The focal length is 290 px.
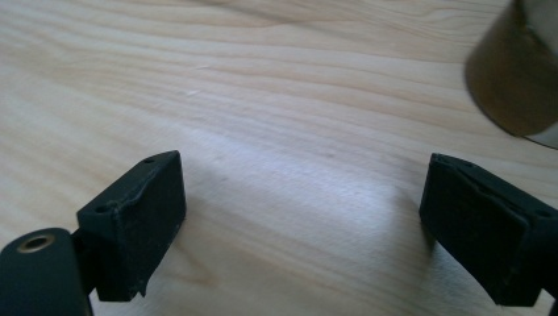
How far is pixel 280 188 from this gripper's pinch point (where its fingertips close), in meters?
0.012

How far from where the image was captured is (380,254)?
9.5 centimetres

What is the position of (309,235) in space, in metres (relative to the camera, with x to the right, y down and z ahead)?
(0.011, 0.026, 0.098)

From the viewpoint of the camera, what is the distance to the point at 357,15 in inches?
5.76

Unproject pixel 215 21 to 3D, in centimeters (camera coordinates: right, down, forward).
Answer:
(-3.2, -6.9, 14.4)

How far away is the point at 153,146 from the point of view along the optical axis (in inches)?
4.44

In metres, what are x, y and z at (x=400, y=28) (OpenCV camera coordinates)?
(0.061, -0.065, 0.142)

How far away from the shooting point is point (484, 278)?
2.52 inches

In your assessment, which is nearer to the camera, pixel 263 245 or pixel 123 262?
pixel 123 262

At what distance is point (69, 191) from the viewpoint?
0.105 metres

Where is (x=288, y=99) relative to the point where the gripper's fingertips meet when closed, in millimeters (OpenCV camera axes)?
(-4, -32, 10)

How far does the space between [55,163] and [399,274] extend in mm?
131

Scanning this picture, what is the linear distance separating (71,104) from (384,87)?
0.446 ft

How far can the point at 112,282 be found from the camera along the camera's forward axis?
0.062 metres

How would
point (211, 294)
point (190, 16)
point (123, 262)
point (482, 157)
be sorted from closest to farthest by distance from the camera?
1. point (123, 262)
2. point (211, 294)
3. point (482, 157)
4. point (190, 16)

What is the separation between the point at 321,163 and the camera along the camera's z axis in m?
0.109

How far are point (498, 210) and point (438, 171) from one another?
0.021 m

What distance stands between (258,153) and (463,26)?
123 mm

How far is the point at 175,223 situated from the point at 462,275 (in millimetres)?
93

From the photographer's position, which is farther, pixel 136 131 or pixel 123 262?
pixel 136 131

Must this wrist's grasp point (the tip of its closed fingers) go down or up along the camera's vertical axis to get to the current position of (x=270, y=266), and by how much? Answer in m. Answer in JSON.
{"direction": "down", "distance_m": 0.029}

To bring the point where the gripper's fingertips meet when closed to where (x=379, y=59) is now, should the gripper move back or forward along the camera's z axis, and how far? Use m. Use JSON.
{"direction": "forward", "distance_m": 0.020}

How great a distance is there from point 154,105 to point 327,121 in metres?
0.073

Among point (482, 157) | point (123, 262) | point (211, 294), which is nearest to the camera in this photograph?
point (123, 262)

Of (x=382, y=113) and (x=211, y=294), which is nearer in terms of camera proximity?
(x=211, y=294)

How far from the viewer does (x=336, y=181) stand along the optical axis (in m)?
0.106

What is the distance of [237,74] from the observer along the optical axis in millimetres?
129
